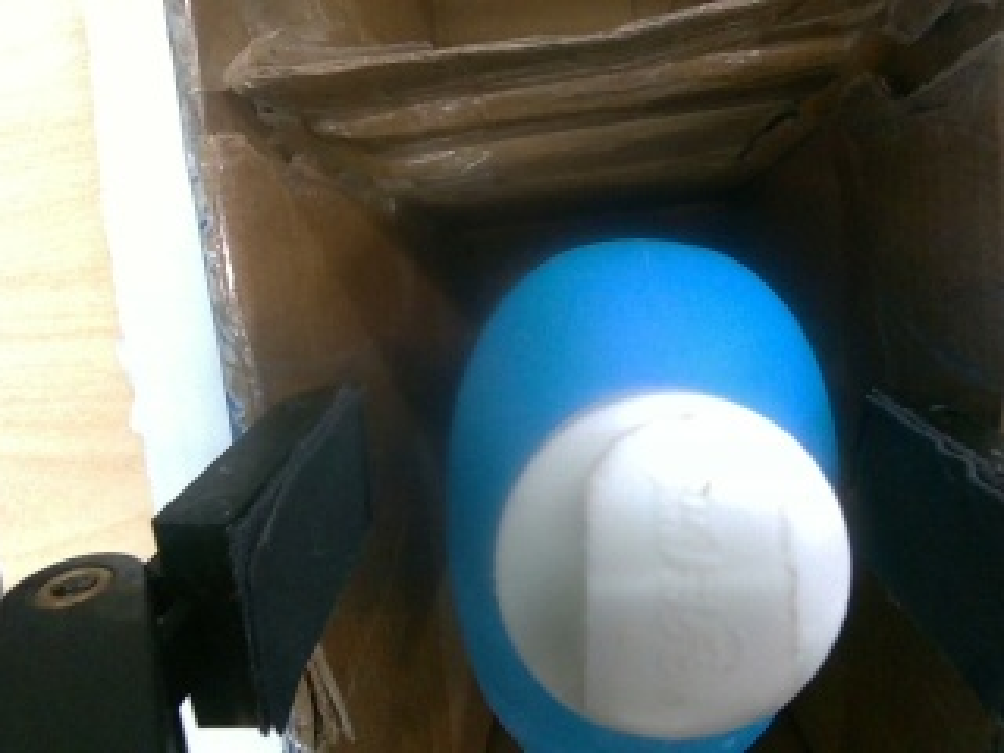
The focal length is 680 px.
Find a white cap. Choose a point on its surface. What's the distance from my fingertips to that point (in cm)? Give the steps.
Where the fingertips would meet: pixel (598, 422), depth ≈ 11.4 cm
White cap: pixel (669, 566), depth ≈ 5.6 cm
Forward = object depth − fingertip depth = 5.6 − 11.4 = -5.8 cm
Right of the fingertips ≈ 0.1 cm
Down from the fingertips ≈ 0.8 cm
Distance = √(forward² + right² + down²) = √((-5.8)² + 0.1² + 0.8²) = 5.9 cm
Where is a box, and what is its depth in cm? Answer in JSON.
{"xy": [873, 202], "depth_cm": 11.4}
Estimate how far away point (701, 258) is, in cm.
8.1
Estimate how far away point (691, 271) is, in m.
0.087
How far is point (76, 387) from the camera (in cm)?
28.0
